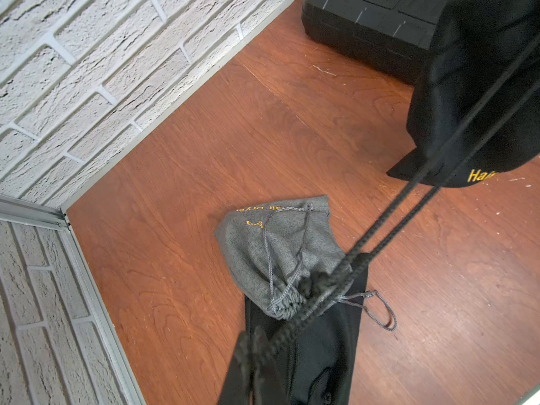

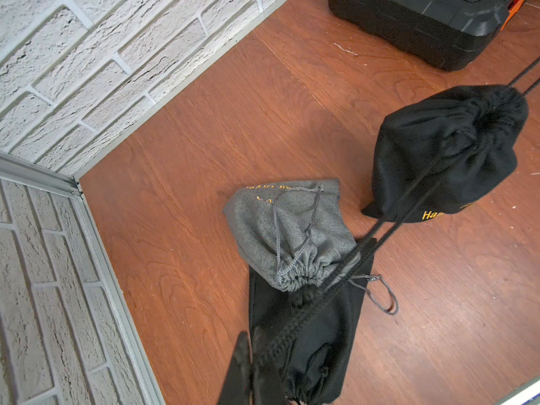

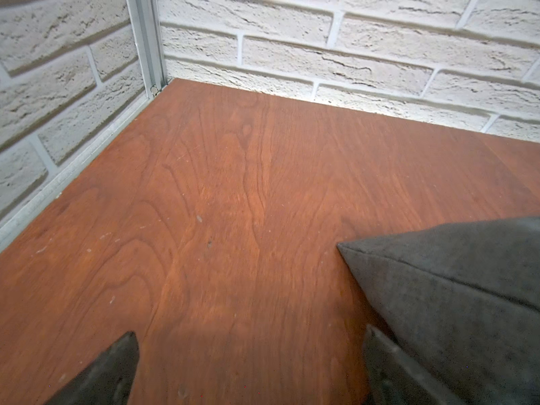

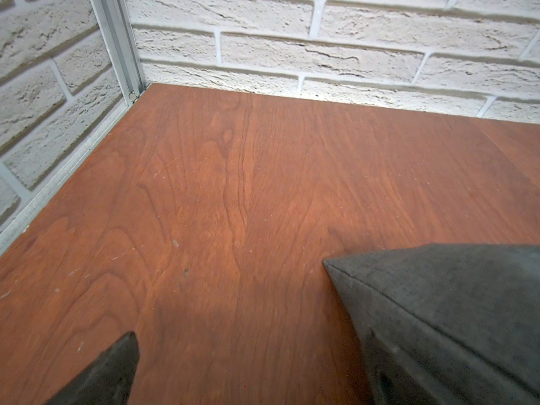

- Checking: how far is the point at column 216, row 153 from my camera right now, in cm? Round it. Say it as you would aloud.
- Twenty-seven centimetres.
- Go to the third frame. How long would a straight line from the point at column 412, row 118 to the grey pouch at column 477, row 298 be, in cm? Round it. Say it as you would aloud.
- Forty-three centimetres.
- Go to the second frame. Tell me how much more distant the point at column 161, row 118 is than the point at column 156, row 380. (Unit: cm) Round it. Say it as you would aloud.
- Thirteen centimetres.
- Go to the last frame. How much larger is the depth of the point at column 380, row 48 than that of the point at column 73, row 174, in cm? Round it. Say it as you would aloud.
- Fourteen centimetres.
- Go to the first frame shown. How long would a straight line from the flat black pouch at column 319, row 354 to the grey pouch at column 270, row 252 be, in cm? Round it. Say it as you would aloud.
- Eighteen centimetres.
